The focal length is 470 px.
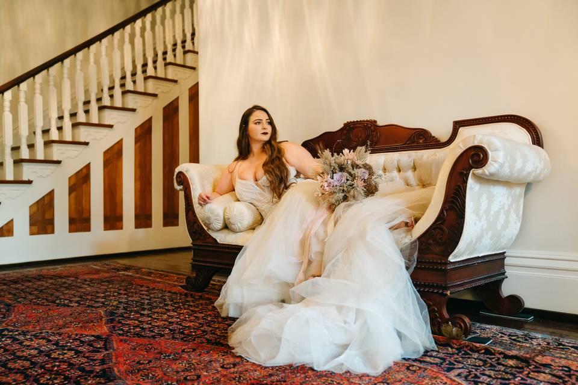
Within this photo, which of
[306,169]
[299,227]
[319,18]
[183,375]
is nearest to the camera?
[183,375]

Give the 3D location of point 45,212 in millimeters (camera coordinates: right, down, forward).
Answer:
(-2508, 208, 4824)

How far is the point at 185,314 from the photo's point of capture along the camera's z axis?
8.16 ft

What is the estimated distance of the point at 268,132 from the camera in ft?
10.3

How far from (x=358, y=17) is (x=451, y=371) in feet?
8.57

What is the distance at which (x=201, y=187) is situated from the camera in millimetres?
3197

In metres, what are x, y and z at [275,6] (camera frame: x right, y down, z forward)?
(-0.12, -1.58, 3.99)

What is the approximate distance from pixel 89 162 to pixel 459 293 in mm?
4136

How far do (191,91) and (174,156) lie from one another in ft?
2.92

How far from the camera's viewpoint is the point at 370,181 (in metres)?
2.34

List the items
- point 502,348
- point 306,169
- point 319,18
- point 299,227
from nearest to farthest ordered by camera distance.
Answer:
point 502,348, point 299,227, point 306,169, point 319,18

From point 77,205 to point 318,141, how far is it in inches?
119

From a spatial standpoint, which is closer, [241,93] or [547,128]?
[547,128]

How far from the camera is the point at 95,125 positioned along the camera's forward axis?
5238 mm

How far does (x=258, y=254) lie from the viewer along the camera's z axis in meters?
2.31

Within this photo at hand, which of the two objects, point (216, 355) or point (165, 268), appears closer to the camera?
point (216, 355)

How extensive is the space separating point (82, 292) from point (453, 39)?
292 centimetres

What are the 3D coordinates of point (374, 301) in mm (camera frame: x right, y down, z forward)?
(319, 406, 1740)

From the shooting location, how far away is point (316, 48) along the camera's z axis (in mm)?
3680

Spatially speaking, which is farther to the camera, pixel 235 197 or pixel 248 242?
pixel 235 197

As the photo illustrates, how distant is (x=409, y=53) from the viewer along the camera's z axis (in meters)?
3.12

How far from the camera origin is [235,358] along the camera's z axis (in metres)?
1.72

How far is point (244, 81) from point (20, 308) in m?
2.54
